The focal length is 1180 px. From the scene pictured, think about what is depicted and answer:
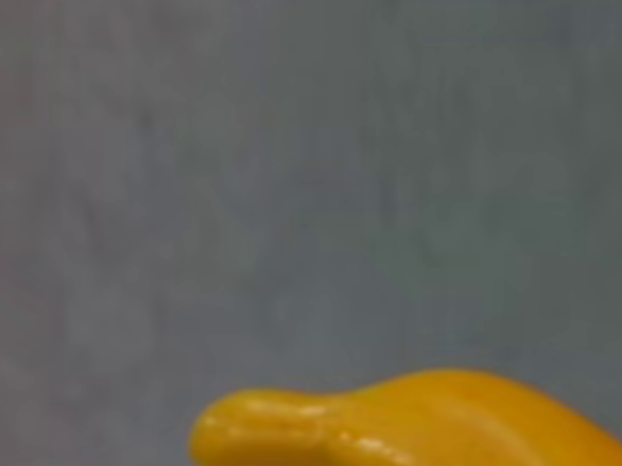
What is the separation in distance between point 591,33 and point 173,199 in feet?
0.688

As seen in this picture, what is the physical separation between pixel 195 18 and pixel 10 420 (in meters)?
0.198

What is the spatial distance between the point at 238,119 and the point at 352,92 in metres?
0.054

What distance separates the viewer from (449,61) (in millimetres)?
545

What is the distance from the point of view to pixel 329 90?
54.0 cm

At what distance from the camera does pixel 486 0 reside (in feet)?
1.778

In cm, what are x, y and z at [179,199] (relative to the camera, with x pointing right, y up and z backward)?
(-5.9, 1.5, -53.9)

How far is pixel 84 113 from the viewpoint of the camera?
0.526 meters

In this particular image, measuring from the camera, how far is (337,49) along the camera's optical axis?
53.7cm

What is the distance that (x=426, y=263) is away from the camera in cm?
56.4

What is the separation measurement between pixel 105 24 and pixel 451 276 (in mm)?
197

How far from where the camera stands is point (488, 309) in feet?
1.880

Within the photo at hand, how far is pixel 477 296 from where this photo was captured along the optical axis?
0.571 metres

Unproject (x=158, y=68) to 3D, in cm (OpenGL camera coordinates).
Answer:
(-6.7, 7.2, -52.7)

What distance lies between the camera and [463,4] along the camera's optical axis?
54.1 cm

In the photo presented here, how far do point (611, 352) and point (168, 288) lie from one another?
0.729 feet

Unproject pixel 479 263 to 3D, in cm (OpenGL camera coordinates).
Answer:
(8.1, -1.5, -56.7)

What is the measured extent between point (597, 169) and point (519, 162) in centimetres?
4.0
